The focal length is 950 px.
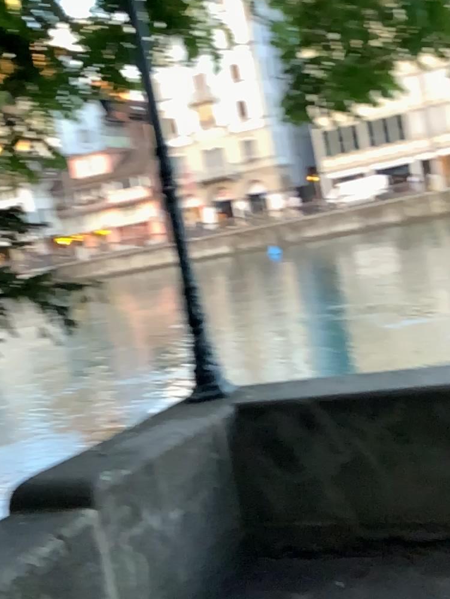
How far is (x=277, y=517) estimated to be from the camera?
446cm

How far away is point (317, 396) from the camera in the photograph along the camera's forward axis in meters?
4.33

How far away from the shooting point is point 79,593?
322cm

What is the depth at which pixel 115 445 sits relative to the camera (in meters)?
3.91

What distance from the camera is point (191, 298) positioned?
4.72 metres

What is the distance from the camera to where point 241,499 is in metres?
4.50

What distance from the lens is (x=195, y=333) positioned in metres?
4.73
